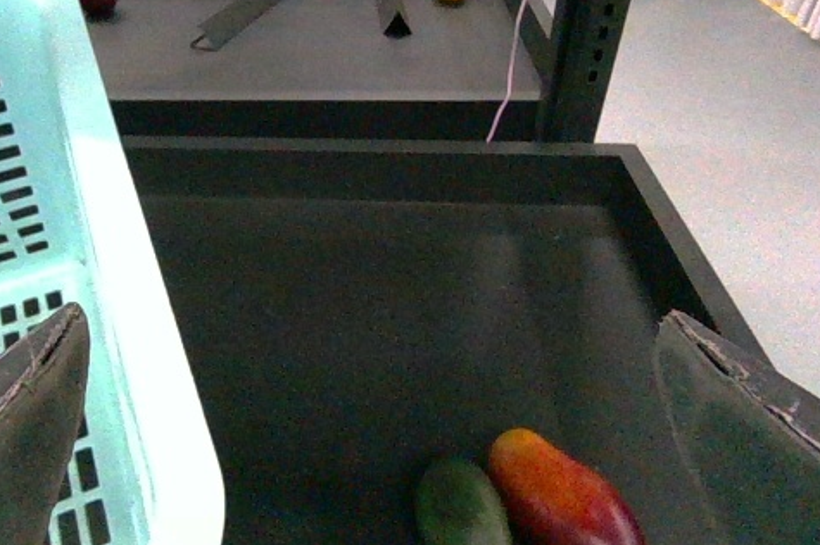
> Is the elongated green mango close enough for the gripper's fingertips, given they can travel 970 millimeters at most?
Yes
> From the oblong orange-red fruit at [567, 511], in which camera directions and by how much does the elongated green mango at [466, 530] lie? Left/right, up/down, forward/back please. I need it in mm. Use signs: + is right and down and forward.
(-68, 8, -9)
